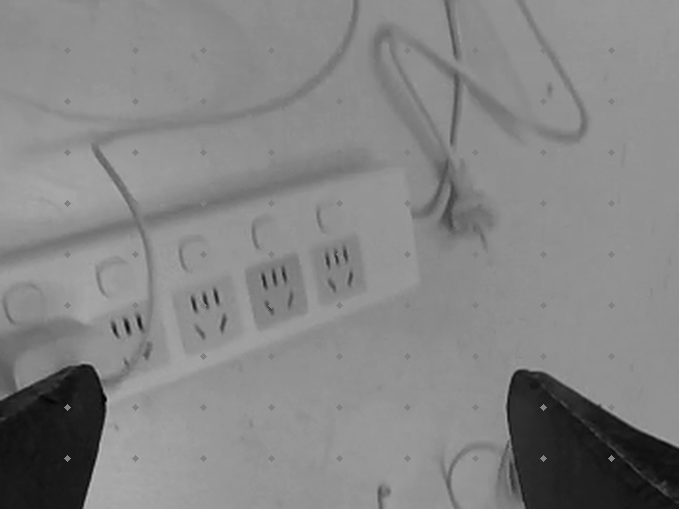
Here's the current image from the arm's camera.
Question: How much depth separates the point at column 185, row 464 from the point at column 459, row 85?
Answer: 109 mm

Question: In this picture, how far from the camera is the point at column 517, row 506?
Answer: 582 mm

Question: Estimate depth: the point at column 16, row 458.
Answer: 109 mm

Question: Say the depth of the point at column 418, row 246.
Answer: 499 mm

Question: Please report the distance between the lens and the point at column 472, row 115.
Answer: 523 mm

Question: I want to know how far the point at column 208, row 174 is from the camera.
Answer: 402 mm

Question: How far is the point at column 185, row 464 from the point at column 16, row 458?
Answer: 306 mm

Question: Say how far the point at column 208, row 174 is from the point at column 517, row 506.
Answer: 368 mm

